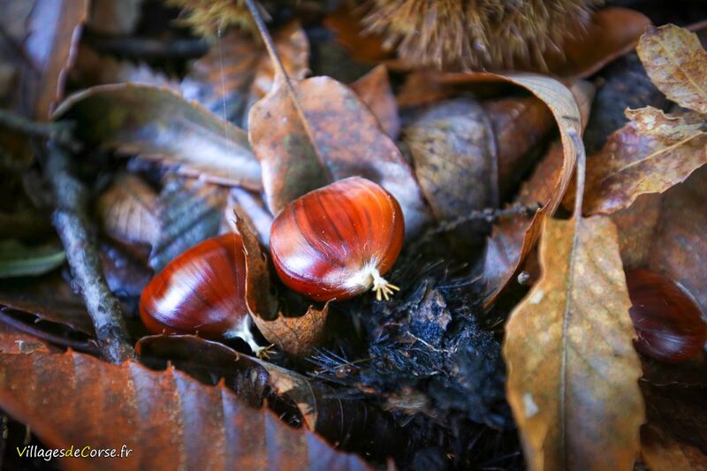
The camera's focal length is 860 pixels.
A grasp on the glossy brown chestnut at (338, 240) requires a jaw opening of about 3.0 cm.
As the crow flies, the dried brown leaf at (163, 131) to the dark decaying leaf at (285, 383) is 9.1 cm.
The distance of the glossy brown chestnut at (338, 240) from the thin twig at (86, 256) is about 6.9 cm.
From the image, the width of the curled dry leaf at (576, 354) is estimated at 2.7 cm.
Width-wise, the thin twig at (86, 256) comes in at 0.7 cm.
